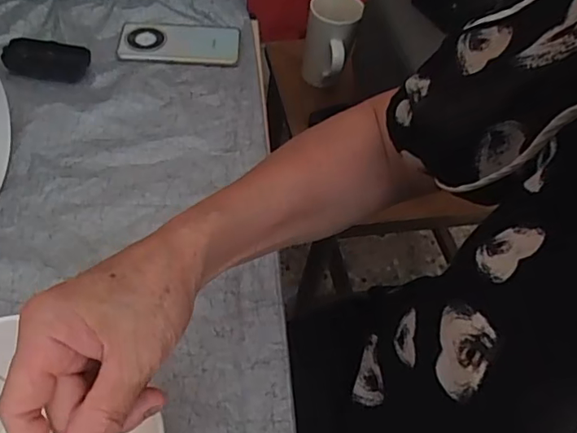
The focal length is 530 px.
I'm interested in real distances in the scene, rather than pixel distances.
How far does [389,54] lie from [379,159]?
568mm

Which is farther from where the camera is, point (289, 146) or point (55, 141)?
point (55, 141)

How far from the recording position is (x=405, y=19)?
2.894 ft

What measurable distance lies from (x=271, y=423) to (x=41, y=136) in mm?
392

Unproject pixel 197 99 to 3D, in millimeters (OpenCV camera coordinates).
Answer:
(-115, -146, 652)

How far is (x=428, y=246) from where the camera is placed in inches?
52.84

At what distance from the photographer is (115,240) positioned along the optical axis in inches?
20.47

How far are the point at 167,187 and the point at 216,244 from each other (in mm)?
279

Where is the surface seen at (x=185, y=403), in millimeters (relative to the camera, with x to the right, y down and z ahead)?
(-87, 154, 441)

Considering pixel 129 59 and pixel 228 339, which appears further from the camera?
pixel 129 59

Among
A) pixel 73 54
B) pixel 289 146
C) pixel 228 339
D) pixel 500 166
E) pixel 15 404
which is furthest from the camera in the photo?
pixel 73 54

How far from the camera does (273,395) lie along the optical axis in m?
0.457

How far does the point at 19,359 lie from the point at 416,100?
10.72 inches

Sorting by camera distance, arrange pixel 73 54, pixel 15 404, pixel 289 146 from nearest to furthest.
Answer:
pixel 15 404 < pixel 289 146 < pixel 73 54

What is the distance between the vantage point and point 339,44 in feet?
2.918

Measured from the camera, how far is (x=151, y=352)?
256 millimetres

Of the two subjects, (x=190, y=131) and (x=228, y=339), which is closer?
(x=228, y=339)

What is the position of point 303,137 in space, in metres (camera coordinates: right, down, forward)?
(0.009, -0.059, 0.403)

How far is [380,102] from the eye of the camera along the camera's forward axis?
42.4 centimetres

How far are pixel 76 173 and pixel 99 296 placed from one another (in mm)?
347

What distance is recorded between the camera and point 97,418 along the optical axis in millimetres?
245

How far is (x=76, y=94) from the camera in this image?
0.615 metres

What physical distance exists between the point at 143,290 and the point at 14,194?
1.127 ft
